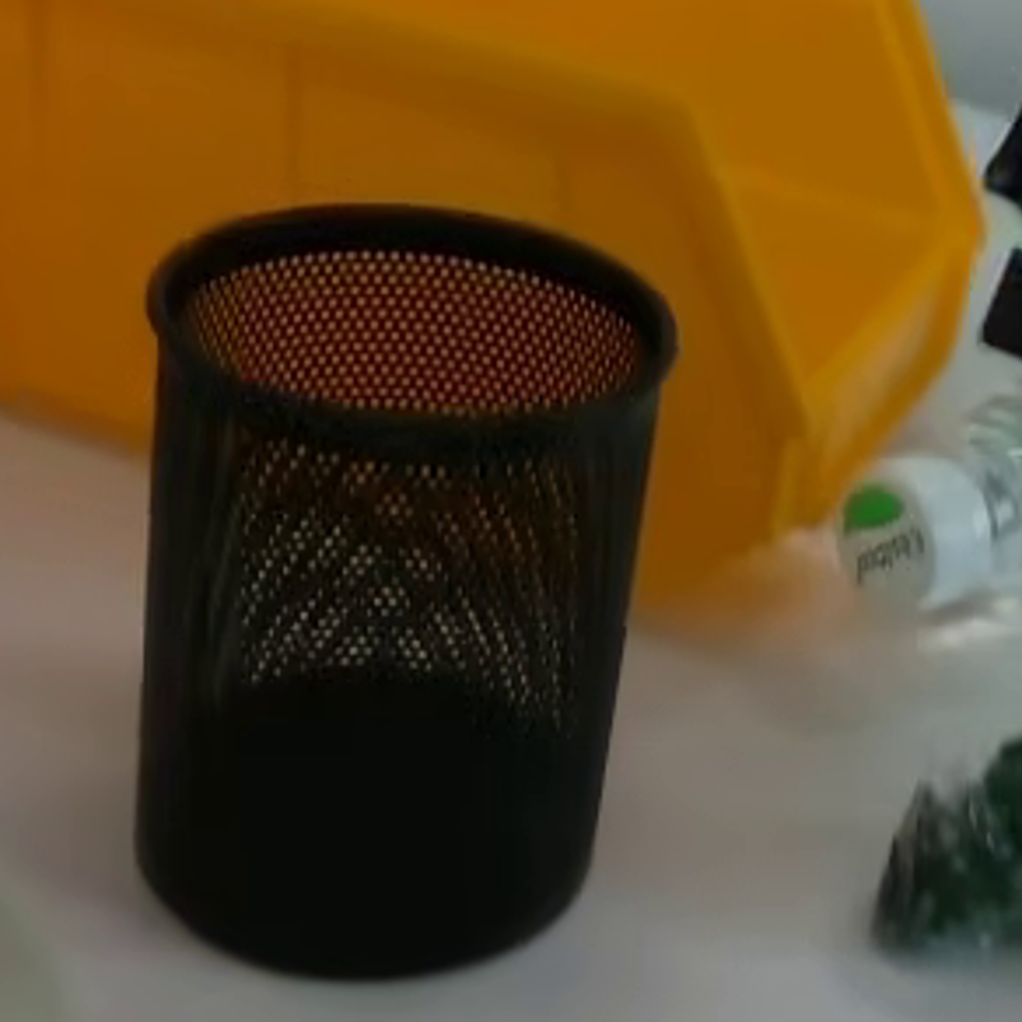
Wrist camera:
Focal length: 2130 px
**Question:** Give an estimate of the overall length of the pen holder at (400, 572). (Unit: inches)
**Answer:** It measures roughly 5.0 in.

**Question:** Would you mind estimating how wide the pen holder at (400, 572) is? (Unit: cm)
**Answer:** Looks like 7.6 cm.

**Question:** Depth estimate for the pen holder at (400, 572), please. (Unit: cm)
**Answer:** Maybe 31.5 cm.

